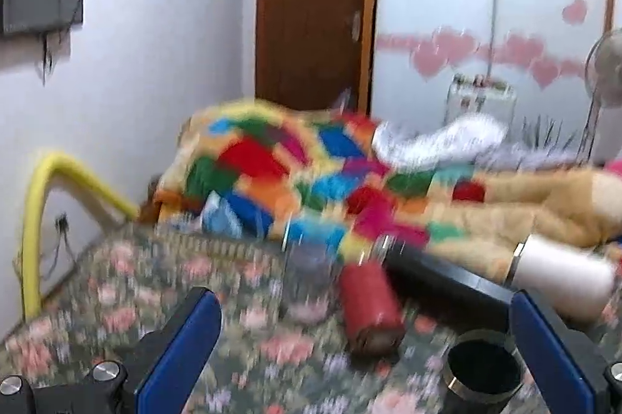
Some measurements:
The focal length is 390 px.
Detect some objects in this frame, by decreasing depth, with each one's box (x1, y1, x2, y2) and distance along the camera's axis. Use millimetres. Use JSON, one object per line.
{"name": "clear glass jar", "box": [282, 241, 335, 325], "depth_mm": 423}
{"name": "white paper roll", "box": [508, 235, 616, 322], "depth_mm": 400}
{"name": "red cylindrical bottle", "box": [338, 259, 405, 357], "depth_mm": 366}

